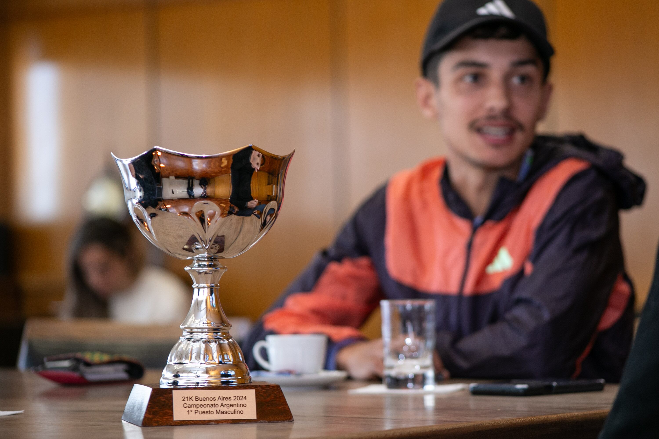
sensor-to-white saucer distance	1.5 m.
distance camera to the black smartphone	1.4 m.
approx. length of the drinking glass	0.1 m.
